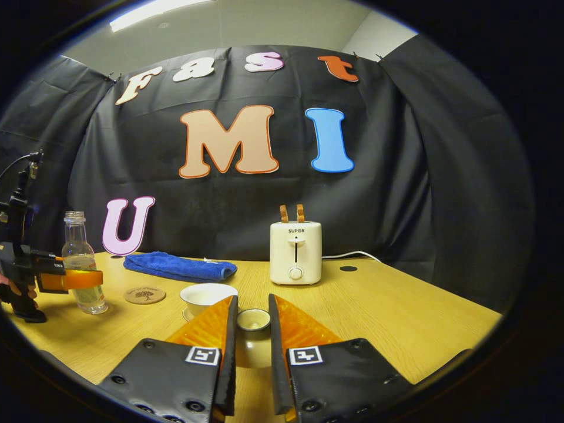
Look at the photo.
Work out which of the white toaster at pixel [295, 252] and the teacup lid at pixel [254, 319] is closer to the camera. teacup lid
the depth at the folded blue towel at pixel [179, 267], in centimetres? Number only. 43
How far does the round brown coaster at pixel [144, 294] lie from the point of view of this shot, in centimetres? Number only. 28
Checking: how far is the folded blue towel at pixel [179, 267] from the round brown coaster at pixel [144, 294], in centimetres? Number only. 15
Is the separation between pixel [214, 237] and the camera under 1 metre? yes
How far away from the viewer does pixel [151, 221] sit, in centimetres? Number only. 69
